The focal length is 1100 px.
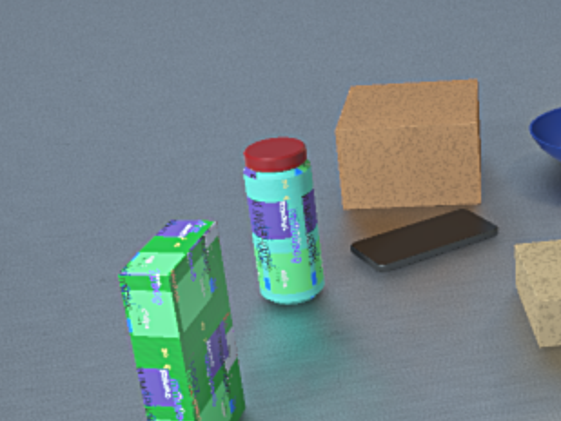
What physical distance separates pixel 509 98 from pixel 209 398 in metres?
0.866

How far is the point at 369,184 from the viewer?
1.239 metres

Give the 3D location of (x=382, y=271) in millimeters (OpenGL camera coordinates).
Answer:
(102, -61, -1099)

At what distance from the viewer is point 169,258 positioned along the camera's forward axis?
0.786 metres

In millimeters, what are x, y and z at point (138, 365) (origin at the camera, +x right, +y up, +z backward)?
(-102, -112, -803)

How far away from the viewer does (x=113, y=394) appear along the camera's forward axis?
95.1cm

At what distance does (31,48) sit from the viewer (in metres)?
2.147

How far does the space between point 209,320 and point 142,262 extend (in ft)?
0.254

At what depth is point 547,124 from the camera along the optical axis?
4.422ft

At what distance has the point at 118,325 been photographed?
1066 millimetres

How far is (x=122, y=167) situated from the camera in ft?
4.830

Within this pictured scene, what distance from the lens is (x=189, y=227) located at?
83.2 centimetres

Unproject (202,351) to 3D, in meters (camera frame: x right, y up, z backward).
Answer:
(-0.057, -0.104, -0.819)

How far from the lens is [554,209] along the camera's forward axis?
3.902 ft

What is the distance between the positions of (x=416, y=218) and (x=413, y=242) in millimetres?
78
